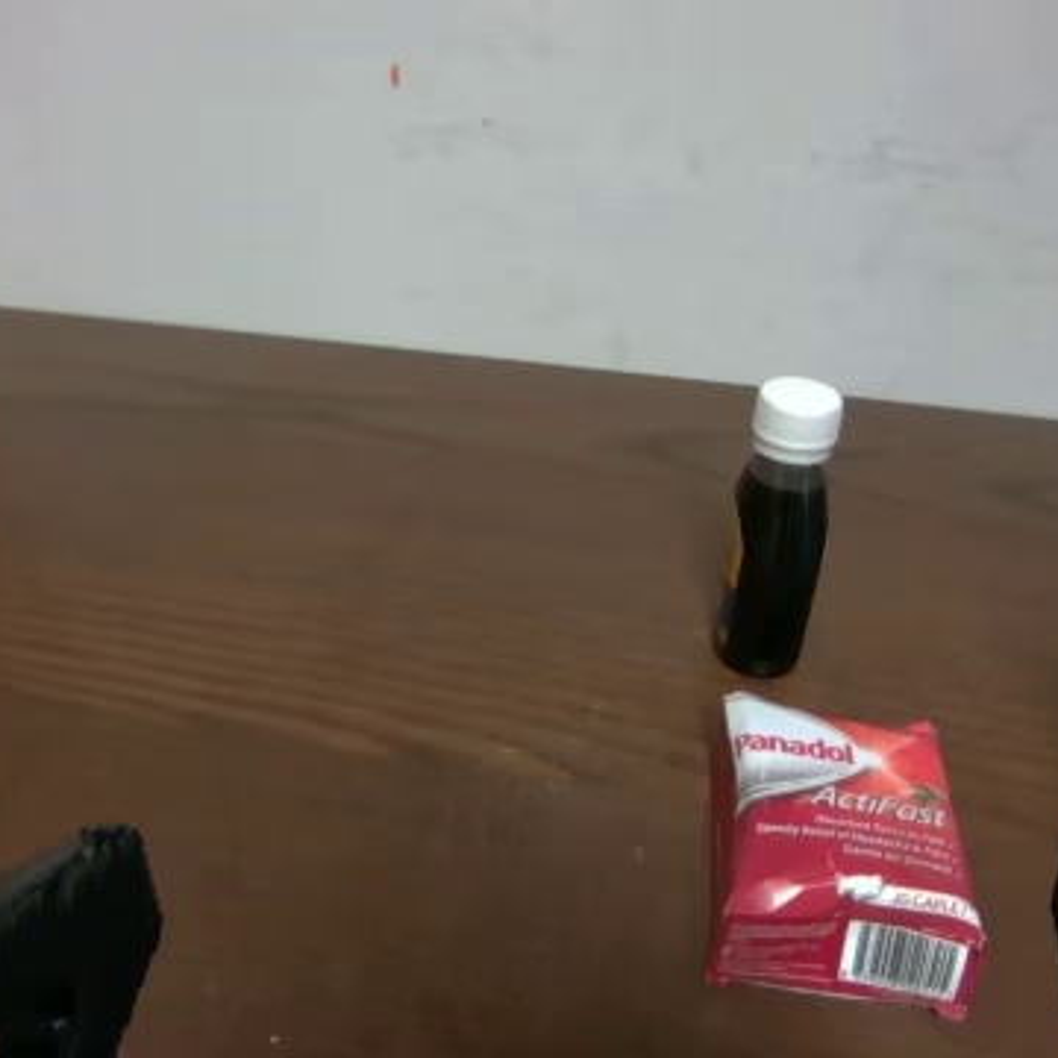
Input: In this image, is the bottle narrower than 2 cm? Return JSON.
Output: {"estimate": false}
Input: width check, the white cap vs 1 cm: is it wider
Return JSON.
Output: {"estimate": true}
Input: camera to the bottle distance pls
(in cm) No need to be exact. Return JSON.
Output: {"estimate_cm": 36}
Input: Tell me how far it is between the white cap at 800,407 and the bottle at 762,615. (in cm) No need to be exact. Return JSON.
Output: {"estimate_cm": 8}
